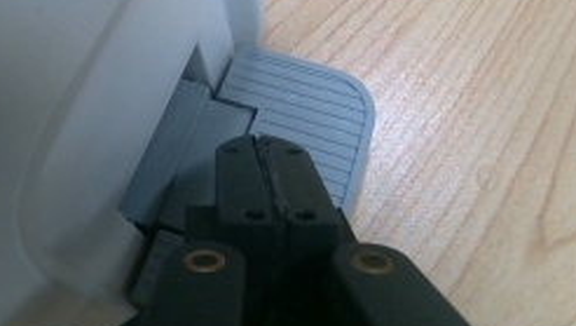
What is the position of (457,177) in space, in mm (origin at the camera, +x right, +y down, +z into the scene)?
(39, 3, 127)

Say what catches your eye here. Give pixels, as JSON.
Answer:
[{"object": "grey ribbed pedal", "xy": [300, 111]}]

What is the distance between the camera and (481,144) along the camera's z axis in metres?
0.13

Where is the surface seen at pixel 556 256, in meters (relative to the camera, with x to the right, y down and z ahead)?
(0.057, 0.020, 0.120)

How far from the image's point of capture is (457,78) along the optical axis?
5.39 inches

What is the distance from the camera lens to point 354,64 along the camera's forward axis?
5.45 inches

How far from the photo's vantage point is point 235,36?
107mm

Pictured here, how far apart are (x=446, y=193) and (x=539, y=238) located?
21 millimetres

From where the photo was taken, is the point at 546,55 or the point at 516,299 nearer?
the point at 516,299

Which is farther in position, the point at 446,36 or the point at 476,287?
the point at 446,36

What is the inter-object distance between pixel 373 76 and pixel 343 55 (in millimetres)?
10

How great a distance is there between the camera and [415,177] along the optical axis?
0.418 ft

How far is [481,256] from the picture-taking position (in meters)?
0.12

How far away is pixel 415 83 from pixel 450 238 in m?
0.04

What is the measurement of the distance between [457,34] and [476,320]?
7.3cm

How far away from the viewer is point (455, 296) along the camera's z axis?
117 mm

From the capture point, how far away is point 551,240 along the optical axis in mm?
121
